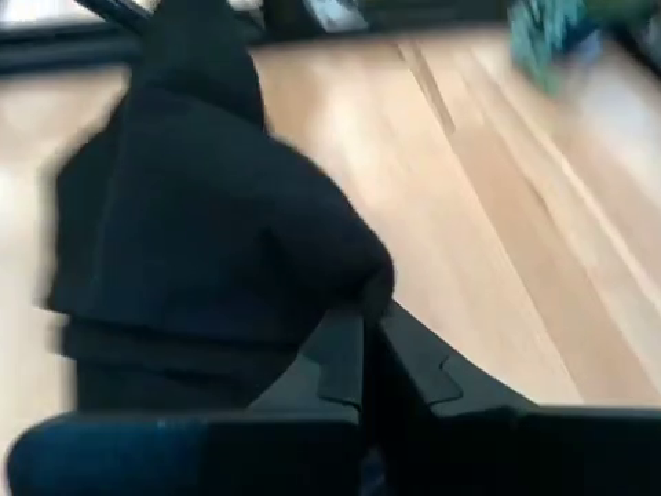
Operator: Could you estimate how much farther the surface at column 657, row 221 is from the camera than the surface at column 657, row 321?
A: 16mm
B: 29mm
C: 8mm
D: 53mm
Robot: D
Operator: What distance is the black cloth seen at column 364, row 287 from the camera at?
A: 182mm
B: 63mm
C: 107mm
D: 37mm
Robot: C
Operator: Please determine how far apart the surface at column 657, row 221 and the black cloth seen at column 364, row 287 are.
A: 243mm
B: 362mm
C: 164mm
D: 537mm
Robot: B
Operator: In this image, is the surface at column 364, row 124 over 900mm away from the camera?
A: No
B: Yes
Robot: A
